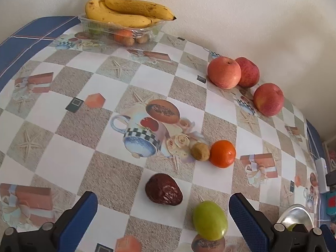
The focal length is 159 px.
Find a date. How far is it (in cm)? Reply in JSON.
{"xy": [163, 193], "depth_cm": 15.7}
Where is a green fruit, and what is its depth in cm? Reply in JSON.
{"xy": [209, 220], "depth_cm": 15.3}
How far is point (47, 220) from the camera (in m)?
0.13
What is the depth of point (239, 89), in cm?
33.0
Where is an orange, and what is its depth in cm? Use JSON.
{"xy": [222, 153], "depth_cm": 19.7}
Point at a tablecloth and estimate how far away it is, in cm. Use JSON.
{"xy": [37, 111], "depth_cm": 17.8}
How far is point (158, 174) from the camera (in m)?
0.17
